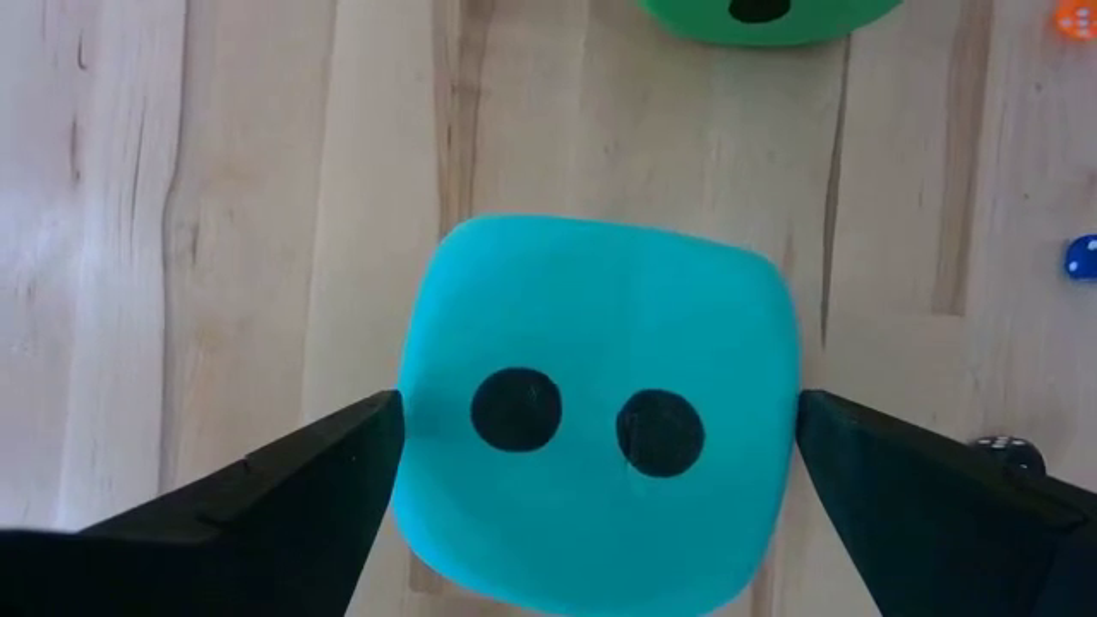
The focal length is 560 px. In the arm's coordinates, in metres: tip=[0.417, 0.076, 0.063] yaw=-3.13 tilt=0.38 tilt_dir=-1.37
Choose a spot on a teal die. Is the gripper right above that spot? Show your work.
Teal die: pixel (599, 293)
Where the gripper would land: (604, 410)
Offset right in the picture ≈ -0.002 m
Offset up in the picture ≈ 0.023 m
Picture right, in the arm's axes = (cos(yaw), sin(yaw)) = (cos(-3.13), sin(-3.13)) = (-1.000, -0.012)
Picture up, in the arm's axes = (-sin(yaw), cos(yaw)) = (0.012, -1.000)
Move = offset right × picture right + offset up × picture up = -0.002 × (-1.000, -0.012) + 0.023 × (0.012, -1.000) = (0.002, -0.023) m
Goal = tip + move = (0.417, 0.076) + (0.002, -0.023) = (0.419, 0.053) m
Length of the move = √(0.002² + (-0.023)²) = 0.023 m
Lined up (within 0.02 m)? 0.023 ≥ 0.02, so no
